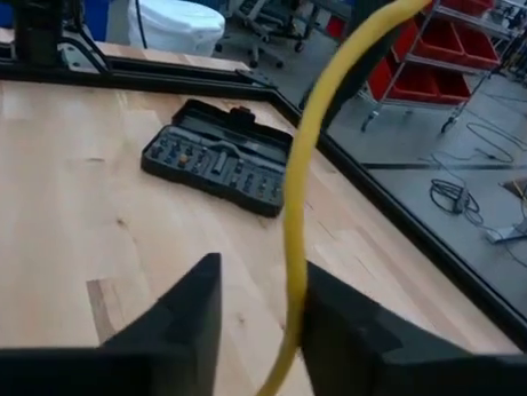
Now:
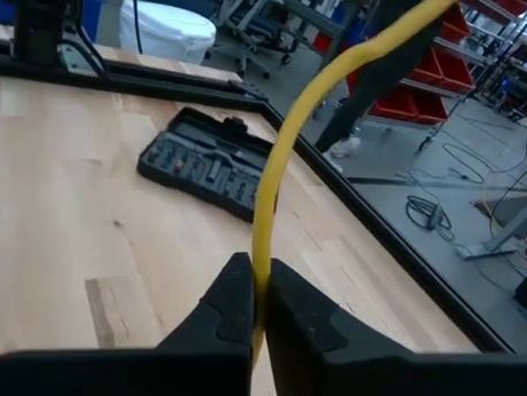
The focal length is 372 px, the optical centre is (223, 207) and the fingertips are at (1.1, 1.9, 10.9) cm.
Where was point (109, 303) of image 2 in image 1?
[111, 304]
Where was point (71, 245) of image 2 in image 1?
[72, 246]
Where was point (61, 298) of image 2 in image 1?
[61, 301]
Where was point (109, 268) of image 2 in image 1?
[112, 268]
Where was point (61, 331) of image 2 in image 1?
[61, 334]
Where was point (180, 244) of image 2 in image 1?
[185, 240]
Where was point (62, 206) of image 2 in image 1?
[63, 207]
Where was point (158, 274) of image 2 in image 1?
[162, 272]
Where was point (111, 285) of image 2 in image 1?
[114, 285]
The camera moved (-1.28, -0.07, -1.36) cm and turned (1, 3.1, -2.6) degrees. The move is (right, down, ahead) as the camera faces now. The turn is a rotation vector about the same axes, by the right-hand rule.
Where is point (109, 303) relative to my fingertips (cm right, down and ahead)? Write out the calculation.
Match in image 1: (111, 304)
Lens distortion: small
With the camera's turn undone = (111, 304) rotated by (-1, -3.1, 2.6) degrees = (84, 307)
Parallax in x = 84 - 109 = -25 px
Pixels from centre = 84 - 223 = -139 px
Depth = (focal length * move right - pixels from centre * move ahead) / parallax = (372 * (-1.28) - (-139) * (-1.36)) / (-25) = (-476.16 - 189.04) / (-25) = -665.2 / (-25) = 26.6 cm
Right of the camera = (x - centre x) * depth / focal length = (109 - 223) * 26.6 / 372 = -8.2 cm
Down from the camera = (y - centre y) * depth / focal length = (303 - 207) * 26.6 / 372 = 6.9 cm
From the fingertips = (right, down, depth) - fingertips = (-8.2, 6.9, 26.6) - (1.1, 1.9, 10.9) = (-9.3, 5.0, 15.7) cm
Is that point where the fingertips would close? no
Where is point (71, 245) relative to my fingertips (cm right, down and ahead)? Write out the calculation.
Match in image 1: (72, 246)
Lens distortion: small
With the camera's turn undone = (72, 246) rotated by (-1, -3.1, 2.6) degrees = (46, 246)
Parallax in x = 46 - 71 = -25 px
Pixels from centre = 46 - 223 = -177 px
Depth = (focal length * move right - pixels from centre * move ahead) / parallax = (372 * (-1.28) - (-177) * (-1.36)) / (-25) = (-476.16 - 240.72) / (-25) = -716.88 / (-25) = 28.7 cm
Right of the camera = (x - centre x) * depth / focal length = (71 - 223) * 28.7 / 372 = -11.7 cm
Down from the camera = (y - centre y) * depth / focal length = (245 - 207) * 28.7 / 372 = 2.9 cm
From the fingertips = (right, down, depth) - fingertips = (-11.7, 2.9, 28.7) - (1.1, 1.9, 10.9) = (-12.8, 1.0, 17.8) cm
Is that point where the fingertips would close? no
